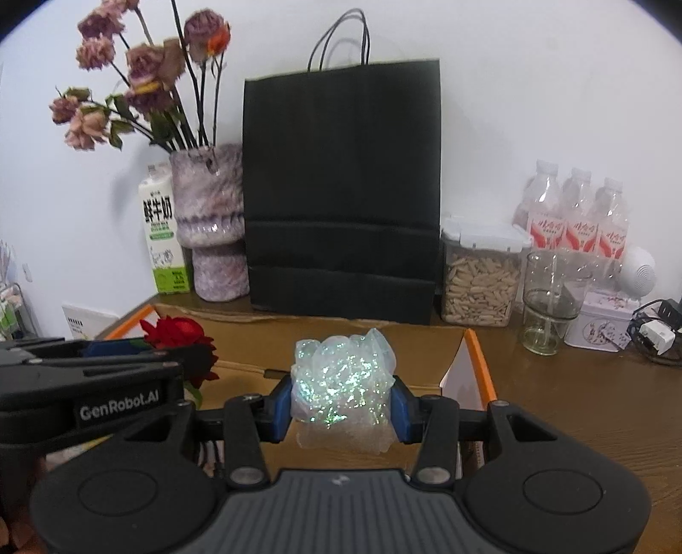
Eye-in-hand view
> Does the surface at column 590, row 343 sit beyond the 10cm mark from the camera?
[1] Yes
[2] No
1
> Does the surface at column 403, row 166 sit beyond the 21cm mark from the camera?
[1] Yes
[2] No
1
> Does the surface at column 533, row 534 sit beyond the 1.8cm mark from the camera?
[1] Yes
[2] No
1
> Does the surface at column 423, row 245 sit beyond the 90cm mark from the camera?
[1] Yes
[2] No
2
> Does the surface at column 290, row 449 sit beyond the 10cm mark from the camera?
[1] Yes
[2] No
1
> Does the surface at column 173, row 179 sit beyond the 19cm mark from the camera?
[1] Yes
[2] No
1
